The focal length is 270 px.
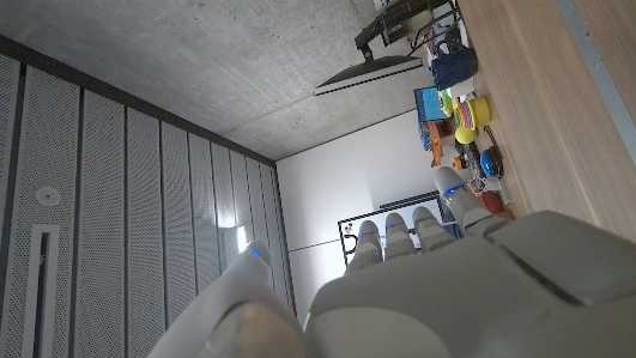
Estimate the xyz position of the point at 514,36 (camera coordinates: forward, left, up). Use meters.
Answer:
(0.350, -0.262, 0.174)

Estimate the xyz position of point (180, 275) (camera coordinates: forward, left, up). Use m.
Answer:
(1.532, 0.785, -0.512)

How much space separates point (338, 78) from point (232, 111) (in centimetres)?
114.3

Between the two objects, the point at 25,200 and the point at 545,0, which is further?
the point at 25,200

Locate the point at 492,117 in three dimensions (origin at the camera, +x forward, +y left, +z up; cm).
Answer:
(68.2, -45.7, 14.6)

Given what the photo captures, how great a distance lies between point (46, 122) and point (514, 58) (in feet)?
5.402

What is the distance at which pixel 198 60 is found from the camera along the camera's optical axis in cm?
142.8

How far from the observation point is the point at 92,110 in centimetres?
136.0

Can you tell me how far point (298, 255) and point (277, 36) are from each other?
1739 mm

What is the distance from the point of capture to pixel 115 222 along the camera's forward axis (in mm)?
1312

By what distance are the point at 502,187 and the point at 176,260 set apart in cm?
160.4

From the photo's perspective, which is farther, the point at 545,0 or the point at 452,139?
the point at 452,139

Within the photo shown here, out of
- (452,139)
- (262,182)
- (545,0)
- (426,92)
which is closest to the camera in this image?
(545,0)

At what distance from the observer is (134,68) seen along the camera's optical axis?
139.8 centimetres

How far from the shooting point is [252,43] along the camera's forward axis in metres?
1.389

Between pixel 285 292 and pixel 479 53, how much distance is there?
2.275 m

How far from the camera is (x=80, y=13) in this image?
1.104 meters

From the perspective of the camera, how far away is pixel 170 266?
149.5cm

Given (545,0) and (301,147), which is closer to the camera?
(545,0)

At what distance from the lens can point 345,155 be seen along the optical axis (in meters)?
2.525

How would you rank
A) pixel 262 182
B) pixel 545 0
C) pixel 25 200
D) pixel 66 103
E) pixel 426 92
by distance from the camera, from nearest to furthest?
pixel 545 0, pixel 25 200, pixel 66 103, pixel 426 92, pixel 262 182

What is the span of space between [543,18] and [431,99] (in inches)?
57.60

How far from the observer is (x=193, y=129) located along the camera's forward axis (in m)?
1.909
